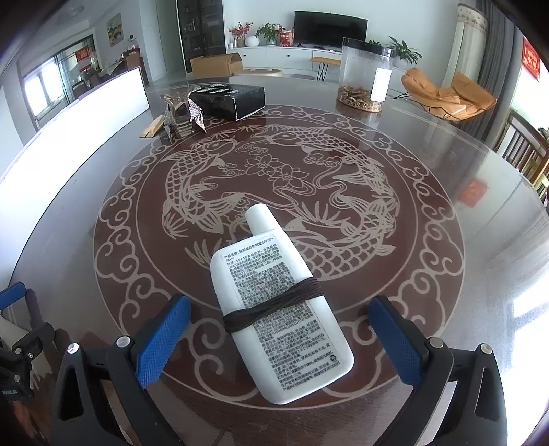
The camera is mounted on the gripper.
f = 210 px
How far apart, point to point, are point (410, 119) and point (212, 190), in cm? 35.1
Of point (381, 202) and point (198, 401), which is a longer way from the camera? point (381, 202)
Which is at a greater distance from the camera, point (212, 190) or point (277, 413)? point (212, 190)
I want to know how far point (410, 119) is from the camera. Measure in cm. 27.9
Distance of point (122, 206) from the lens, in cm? 16.3
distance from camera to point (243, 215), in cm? 15.3
